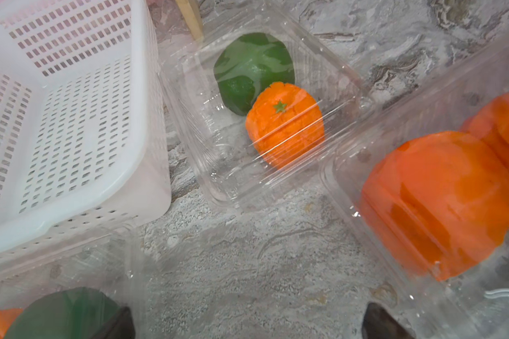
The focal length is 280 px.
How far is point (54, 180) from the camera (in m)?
0.312
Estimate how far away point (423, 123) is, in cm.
22.9
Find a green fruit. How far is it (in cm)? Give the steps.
Location: (252, 68)
Edge pixels: (219, 90), (285, 47)
Size in pixels = √((285 − 219)² + (90 − 47)²) = 79 px
True size ≈ 6.7 cm
Distance = focal length × true size ÷ size in pixels = 280 × 6.7 ÷ 79 = 23.7 cm
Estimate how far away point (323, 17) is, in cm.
33.1
